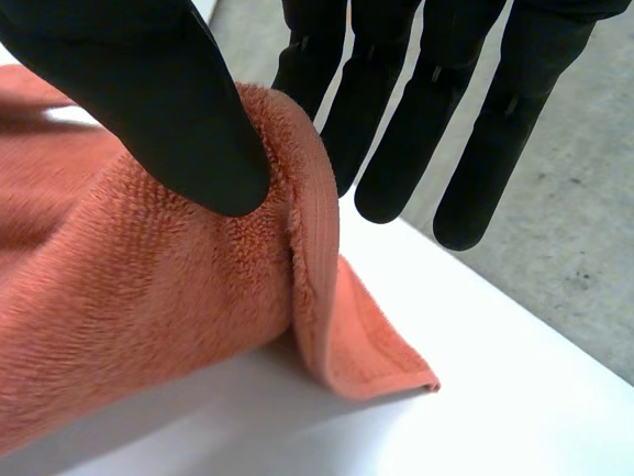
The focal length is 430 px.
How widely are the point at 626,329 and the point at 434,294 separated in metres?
0.264

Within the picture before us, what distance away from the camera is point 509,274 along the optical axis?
0.573 metres

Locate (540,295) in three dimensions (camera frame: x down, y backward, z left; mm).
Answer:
(74, -554, -289)

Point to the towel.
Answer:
(120, 294)

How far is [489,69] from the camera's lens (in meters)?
0.566

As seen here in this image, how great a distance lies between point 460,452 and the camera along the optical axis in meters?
0.245

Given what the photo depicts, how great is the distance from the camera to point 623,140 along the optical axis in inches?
19.40

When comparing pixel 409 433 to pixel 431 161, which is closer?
pixel 409 433

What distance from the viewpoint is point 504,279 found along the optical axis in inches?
22.73

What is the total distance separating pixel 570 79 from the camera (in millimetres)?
518

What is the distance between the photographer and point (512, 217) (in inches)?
22.32

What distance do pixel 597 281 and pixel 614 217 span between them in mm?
80

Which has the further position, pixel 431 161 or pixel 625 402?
pixel 431 161

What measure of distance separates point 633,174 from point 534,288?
0.576ft

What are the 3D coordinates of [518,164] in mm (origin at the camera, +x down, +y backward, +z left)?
(-96, -558, -263)

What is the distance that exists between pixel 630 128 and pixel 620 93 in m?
0.041

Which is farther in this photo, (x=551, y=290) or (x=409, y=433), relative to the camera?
(x=551, y=290)

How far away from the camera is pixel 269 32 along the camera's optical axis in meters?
0.772
